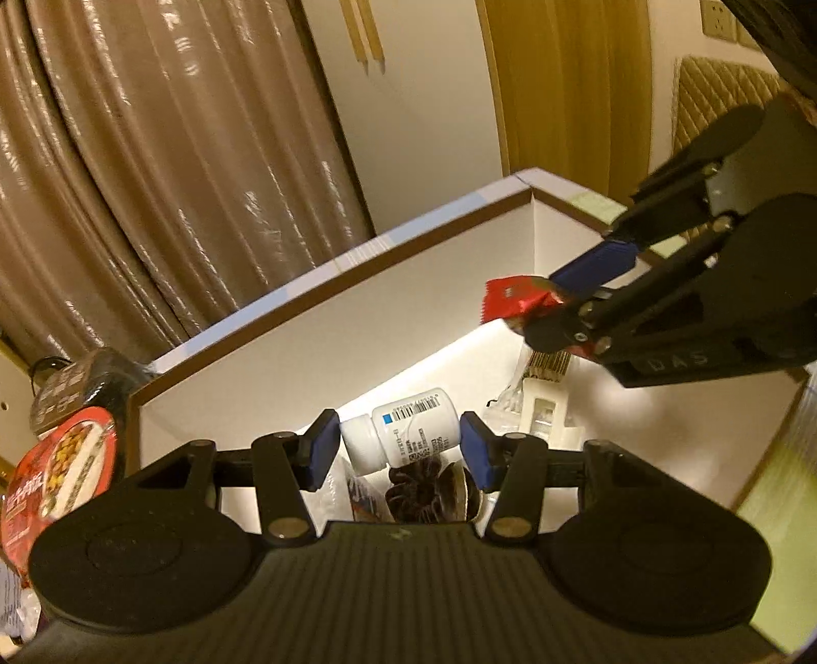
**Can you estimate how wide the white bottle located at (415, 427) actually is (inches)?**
1.0 in

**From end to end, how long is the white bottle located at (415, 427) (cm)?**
4.6 cm

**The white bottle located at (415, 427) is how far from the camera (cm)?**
14.6 cm

